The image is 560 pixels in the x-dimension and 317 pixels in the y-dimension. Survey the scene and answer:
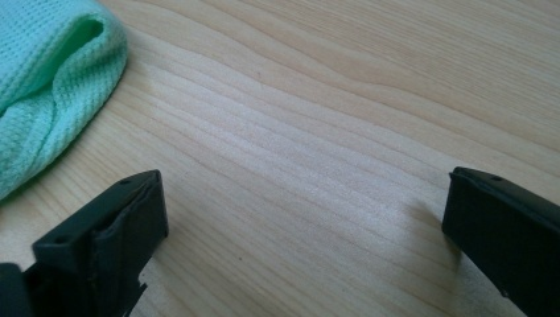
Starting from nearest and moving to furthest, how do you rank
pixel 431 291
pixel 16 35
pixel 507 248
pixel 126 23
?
pixel 507 248, pixel 431 291, pixel 16 35, pixel 126 23

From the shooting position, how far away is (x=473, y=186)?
0.243 feet

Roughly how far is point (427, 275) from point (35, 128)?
0.147 metres

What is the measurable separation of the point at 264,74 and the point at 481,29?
111 millimetres

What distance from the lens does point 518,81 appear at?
127 mm

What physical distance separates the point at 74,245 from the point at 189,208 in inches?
1.94

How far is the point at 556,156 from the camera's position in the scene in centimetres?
11.0

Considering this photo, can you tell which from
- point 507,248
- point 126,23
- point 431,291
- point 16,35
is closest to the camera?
point 507,248

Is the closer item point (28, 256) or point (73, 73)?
point (28, 256)

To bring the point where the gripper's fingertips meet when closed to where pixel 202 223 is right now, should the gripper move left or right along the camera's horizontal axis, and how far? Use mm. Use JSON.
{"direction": "left", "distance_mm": 35}

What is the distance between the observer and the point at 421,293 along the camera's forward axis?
0.088 metres

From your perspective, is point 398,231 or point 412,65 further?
point 412,65

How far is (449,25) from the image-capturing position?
0.143 metres

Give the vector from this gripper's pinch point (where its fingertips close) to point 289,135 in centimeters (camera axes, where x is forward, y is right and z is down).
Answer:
(0.1, -0.5, -1.8)

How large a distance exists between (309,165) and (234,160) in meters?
0.028

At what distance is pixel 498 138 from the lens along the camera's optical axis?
114 millimetres

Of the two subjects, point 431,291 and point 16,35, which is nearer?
point 431,291

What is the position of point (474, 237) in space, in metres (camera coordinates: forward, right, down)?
(0.075, 0.052, 0.021)

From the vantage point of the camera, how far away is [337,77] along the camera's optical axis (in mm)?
127

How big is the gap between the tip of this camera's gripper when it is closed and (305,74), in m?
0.049

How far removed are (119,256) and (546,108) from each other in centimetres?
16.4

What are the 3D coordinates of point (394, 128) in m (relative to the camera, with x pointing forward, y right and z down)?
(0.115, 0.047, -0.012)

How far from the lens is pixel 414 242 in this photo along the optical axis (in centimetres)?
9.5

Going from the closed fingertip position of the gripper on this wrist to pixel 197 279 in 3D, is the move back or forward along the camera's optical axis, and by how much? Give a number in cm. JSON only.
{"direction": "back", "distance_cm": 2.2}

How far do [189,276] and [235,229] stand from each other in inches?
0.80

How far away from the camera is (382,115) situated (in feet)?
0.387

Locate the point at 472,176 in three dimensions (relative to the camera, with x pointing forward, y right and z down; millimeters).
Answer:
(76, 52, 5)
